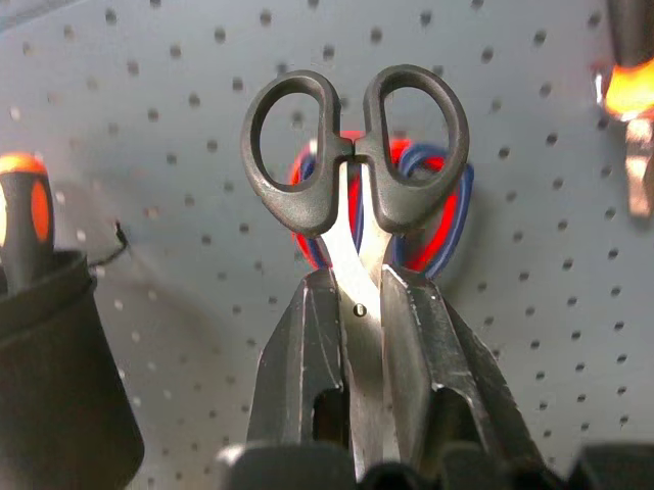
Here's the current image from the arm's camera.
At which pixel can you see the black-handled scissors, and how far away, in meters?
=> x=357, y=152, 0.101 m
